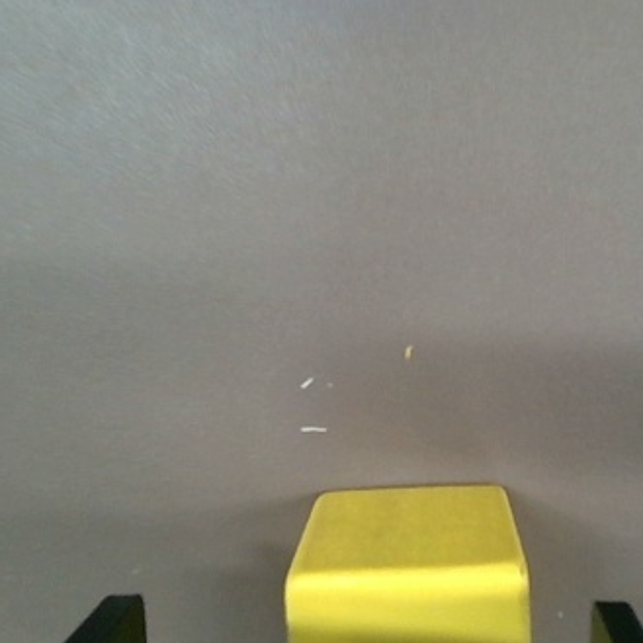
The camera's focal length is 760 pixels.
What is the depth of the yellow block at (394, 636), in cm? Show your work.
True span ≈ 4.8 cm
Opposite edges: (289, 641), (527, 631)
Span in pixels = √((527 - 289)² + (641 - 631)²) = 238 px
Depth = focal length · true span / span in pixels = 760 · 4.8 / 238 = 15.3 cm
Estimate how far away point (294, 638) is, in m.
0.152
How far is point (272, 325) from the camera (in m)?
0.191
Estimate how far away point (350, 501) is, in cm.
19.3
